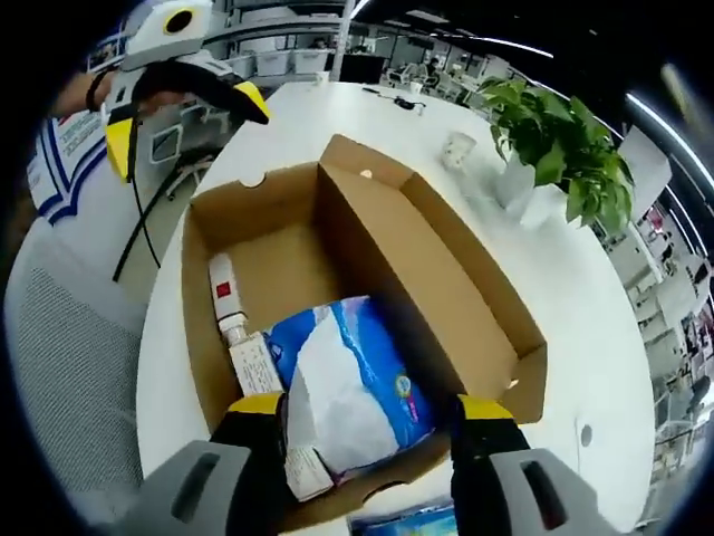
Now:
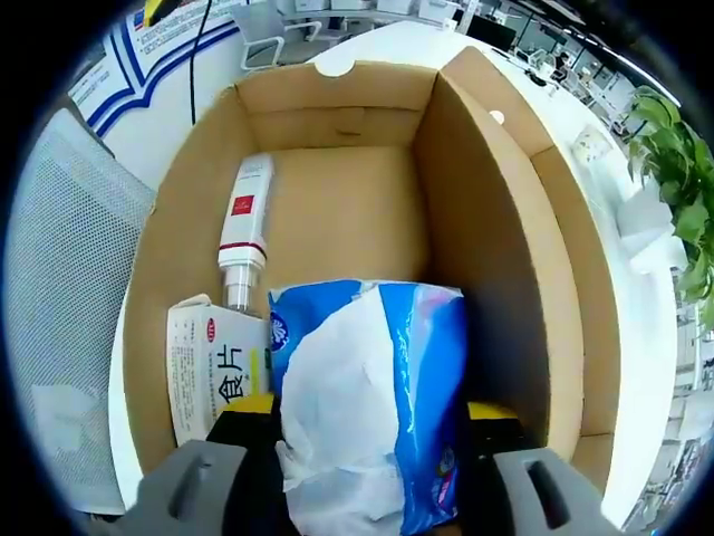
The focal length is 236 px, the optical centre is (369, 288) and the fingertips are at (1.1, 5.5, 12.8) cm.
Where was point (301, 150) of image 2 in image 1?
[244, 242]
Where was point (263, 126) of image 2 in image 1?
[215, 235]
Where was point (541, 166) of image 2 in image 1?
[410, 191]
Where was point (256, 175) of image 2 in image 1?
[223, 269]
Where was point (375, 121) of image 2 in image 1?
[286, 208]
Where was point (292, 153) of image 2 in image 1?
[238, 247]
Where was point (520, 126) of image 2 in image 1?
[385, 172]
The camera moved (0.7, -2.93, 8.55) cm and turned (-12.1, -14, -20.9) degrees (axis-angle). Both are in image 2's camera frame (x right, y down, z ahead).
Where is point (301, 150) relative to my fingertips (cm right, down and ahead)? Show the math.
Same point in image 1: (244, 242)
Lens distortion: too large to triangulate
Depth ≈ 17.9 cm
Right of the camera ≈ -6.1 cm
Down from the camera ≈ -12.4 cm
Offset = (right, down, depth) − fingertips = (-6.1, -12.4, 17.9) − (1.1, 5.5, 12.8) = (-7.2, -17.9, 5.1) cm
Between the fingers? no
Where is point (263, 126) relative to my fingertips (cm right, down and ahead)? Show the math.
Same point in image 1: (215, 235)
Lens distortion: too large to triangulate
Depth ≈ 14.7 cm
Right of the camera ≈ -8.7 cm
Down from the camera ≈ -13.4 cm
Offset = (right, down, depth) − fingertips = (-8.7, -13.4, 14.7) − (1.1, 5.5, 12.8) = (-9.8, -18.9, 1.9) cm
Between the fingers? no
